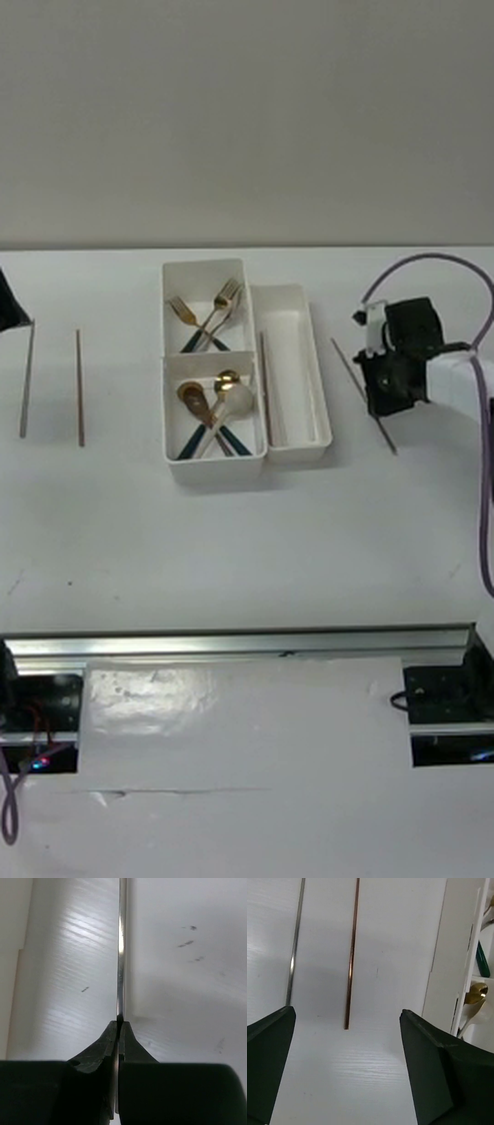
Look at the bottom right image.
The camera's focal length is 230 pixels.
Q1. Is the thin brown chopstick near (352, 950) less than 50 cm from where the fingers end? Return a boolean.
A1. True

